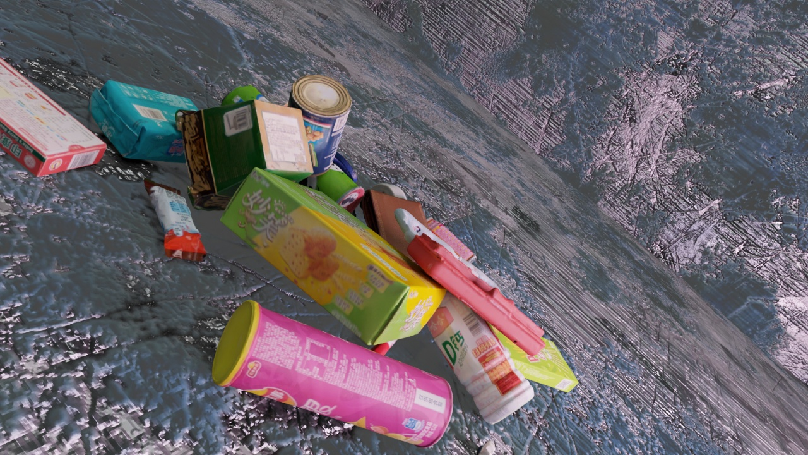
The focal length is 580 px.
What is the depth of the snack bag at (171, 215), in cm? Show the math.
Edges: (144, 180), (202, 260)
True size across the line of sight ≈ 9.9 cm
Size in pixels = √((202 − 144)² + (260 − 180)²) = 99 px
Distance = focal length × true size / size in pixels = 580 × 9.9 / 99 = 58.0 cm
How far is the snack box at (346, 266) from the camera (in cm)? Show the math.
Edges: (242, 182), (420, 331)
True size across the line of sight ≈ 25.0 cm
Size in pixels = √((420 − 242)² + (331 − 182)²) = 232 px
Distance = focal length × true size / size in pixels = 580 × 25.0 / 232 = 62.5 cm
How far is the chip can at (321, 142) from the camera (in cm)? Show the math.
Edges: (230, 91), (354, 211)
True size across the line of sight ≈ 24.5 cm
Size in pixels = √((354 − 230)² + (211 − 91)²) = 173 px
Distance = focal length × true size / size in pixels = 580 × 24.5 / 173 = 82.1 cm
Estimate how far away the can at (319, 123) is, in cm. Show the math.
Edges: (295, 81), (328, 169)
True size across the line of sight ≈ 12.0 cm
Size in pixels = √((328 − 295)² + (169 − 81)²) = 94 px
Distance = focal length × true size / size in pixels = 580 × 12.0 / 94 = 74.0 cm
